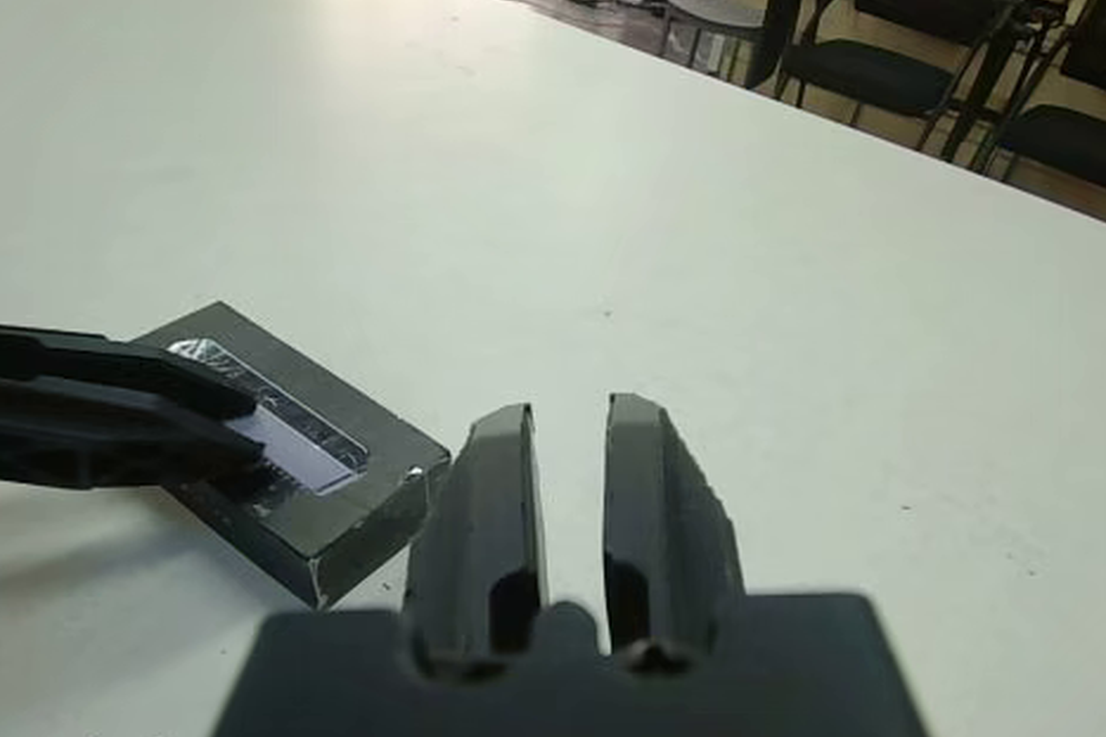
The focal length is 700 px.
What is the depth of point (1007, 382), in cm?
33.5
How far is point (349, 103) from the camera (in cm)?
47.3
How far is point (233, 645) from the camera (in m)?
0.186
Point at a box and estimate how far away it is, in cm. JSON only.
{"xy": [337, 501], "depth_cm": 19.8}
